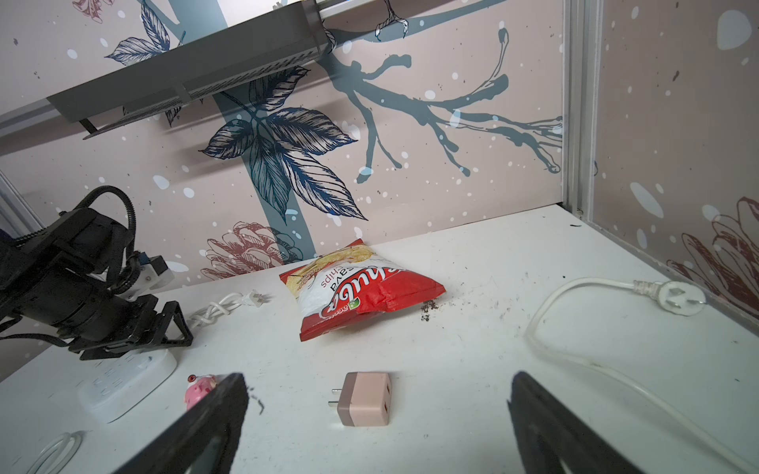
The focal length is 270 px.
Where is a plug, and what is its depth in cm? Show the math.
Location: (362, 405)
Opposite edges: (339, 399), (390, 399)
Size in pixels = 390 - 339 = 51 px
True size ≈ 5.0 cm
Depth = focal length · true size / size in pixels = 270 · 5.0 / 51 = 26.5 cm
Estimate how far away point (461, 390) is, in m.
0.264
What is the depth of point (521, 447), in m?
0.085
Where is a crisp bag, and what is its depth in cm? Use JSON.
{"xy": [352, 285], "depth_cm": 36.5}
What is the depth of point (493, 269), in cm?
40.9
